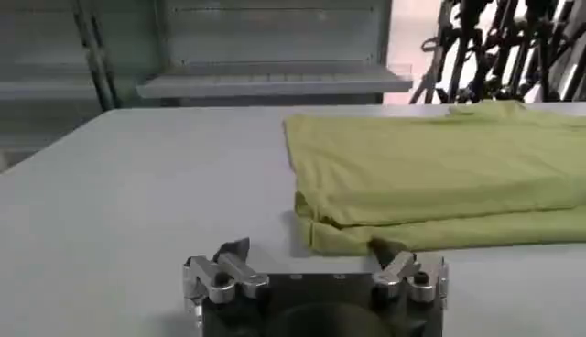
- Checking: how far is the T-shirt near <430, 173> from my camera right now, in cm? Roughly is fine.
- Its depth is about 32 cm.
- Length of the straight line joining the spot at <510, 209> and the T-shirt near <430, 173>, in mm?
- Around 79 mm, point to point.
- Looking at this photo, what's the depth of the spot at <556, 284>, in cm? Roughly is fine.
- The spot at <556, 284> sits about 19 cm away.
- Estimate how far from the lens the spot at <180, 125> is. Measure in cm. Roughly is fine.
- Around 46 cm.
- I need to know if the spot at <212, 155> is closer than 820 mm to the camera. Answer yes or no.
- Yes
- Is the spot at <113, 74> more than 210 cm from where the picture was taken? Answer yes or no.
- No
